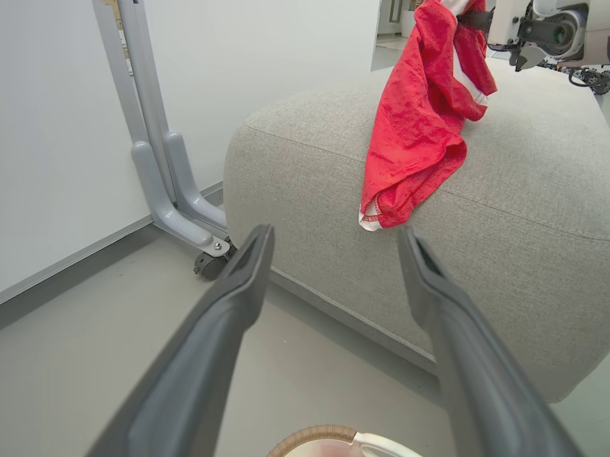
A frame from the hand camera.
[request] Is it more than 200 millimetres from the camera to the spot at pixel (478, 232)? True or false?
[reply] true
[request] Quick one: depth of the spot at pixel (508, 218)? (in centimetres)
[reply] approx. 30.2 centimetres
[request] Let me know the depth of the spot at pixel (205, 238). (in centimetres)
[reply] approx. 67.3 centimetres
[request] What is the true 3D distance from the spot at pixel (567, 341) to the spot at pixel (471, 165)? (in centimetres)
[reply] approx. 21.4 centimetres
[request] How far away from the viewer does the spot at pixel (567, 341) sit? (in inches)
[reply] approx. 11.5 inches
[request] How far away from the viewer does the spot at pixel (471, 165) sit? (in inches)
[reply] approx. 13.4 inches
